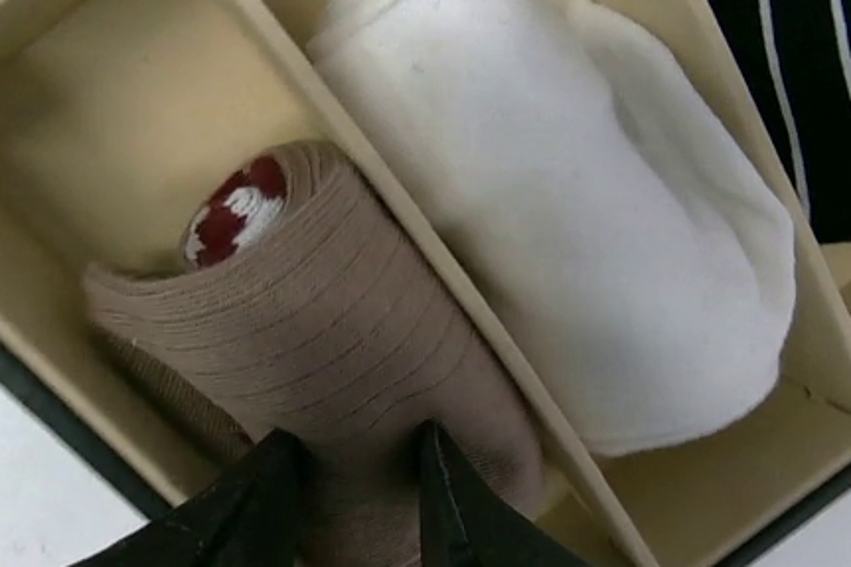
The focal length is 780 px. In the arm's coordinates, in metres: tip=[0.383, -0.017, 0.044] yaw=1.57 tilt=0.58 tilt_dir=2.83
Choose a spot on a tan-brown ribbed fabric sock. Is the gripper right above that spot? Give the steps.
Tan-brown ribbed fabric sock: at (322, 334)
Where the gripper would land: (357, 446)
Offset right in the image: about -0.008 m
Offset up in the image: about 0.029 m
Image right, in the arm's axes = (cos(yaw), sin(yaw)) = (cos(1.57), sin(1.57)) = (0.001, 1.000)
Image up, in the arm's axes = (-sin(yaw), cos(yaw)) = (-1.000, 0.001)
Move = offset right * image right + offset up * image up = -0.008 * (0.001, 1.000) + 0.029 * (-1.000, 0.001) = (-0.029, -0.008) m
New position = tip + move = (0.383, -0.017) + (-0.029, -0.008) = (0.354, -0.025) m
Length of the move = sqrt((-0.029)^2 + (-0.008)^2) = 0.030 m
Lined up (within 0.02 m)? 0.030 >= 0.02, so no
